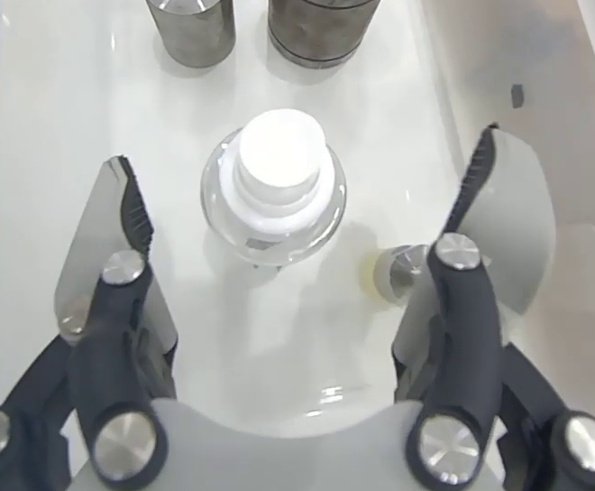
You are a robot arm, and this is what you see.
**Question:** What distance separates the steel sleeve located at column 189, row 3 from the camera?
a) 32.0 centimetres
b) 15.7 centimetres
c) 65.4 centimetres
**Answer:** b

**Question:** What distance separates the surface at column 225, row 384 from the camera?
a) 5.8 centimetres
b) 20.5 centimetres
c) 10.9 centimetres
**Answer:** b

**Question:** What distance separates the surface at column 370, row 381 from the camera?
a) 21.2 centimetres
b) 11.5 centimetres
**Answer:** a

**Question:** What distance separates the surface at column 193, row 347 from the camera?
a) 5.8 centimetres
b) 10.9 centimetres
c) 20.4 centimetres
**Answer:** c

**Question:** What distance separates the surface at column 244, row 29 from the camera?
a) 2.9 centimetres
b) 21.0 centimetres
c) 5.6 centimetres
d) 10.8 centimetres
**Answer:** b

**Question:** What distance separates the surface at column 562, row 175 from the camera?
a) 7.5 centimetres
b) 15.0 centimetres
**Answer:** b

